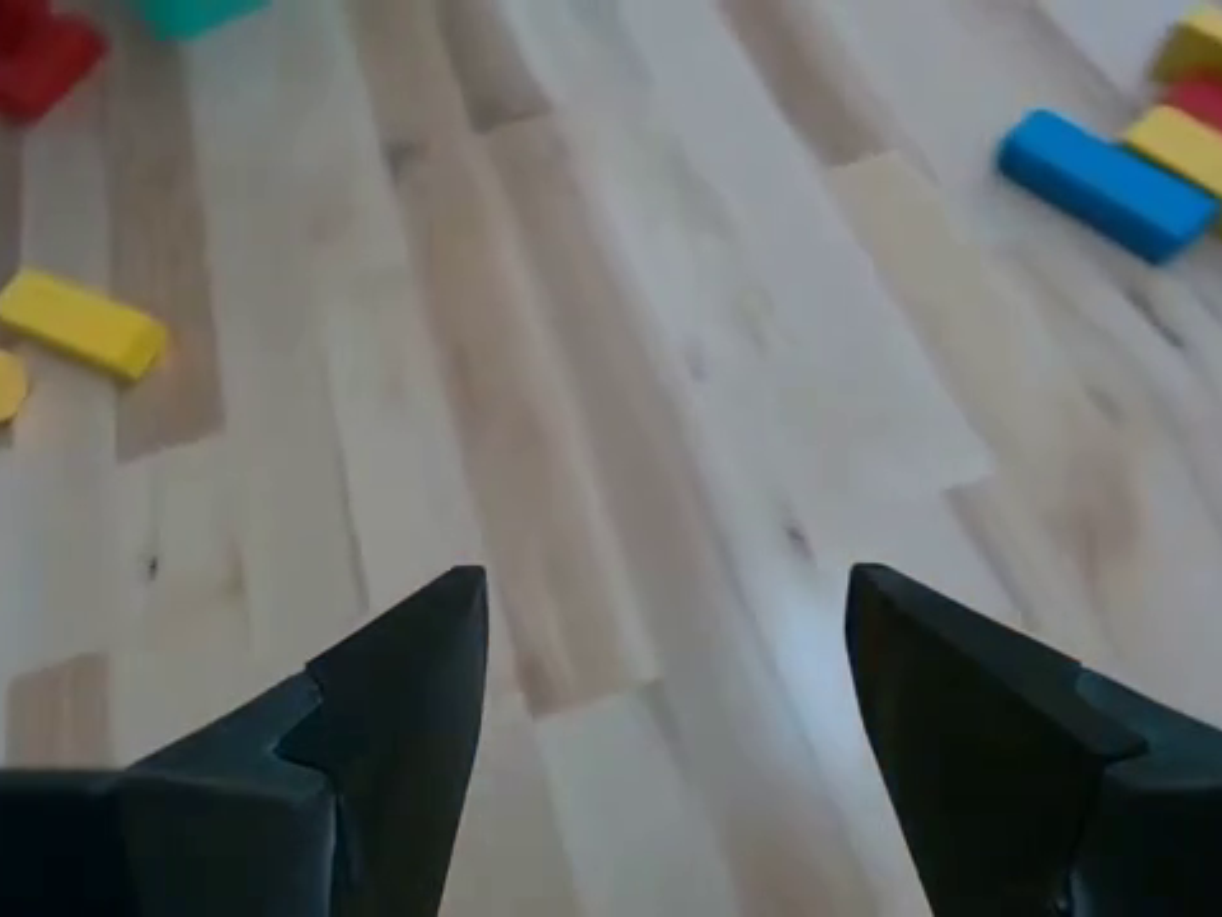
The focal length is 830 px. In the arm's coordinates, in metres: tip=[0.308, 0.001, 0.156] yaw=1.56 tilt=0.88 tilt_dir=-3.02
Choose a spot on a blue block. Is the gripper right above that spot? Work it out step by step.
Blue block: at (1129, 199)
Going straight down, the gripper lands at: (700, 783)
Error right in the image ≈ 0.171 m
Error up in the image ≈ 0.197 m
Image right, in the arm's axes = (cos(yaw), sin(yaw)) = (cos(1.56), sin(1.56)) = (0.011, 1.000)
Image up, in the arm's axes = (-sin(yaw), cos(yaw)) = (-1.000, 0.011)
Move = error right * image right + error up * image up = 0.171 * (0.011, 1.000) + 0.197 * (-1.000, 0.011) = (-0.195, 0.173) m
New position = tip + move = (0.308, 0.001) + (-0.195, 0.173) = (0.113, 0.174) m
Distance to move = sqrt((-0.195)^2 + 0.173^2) = 0.261 m
Lined up (within 0.02 m)? 0.261 >= 0.02, so no
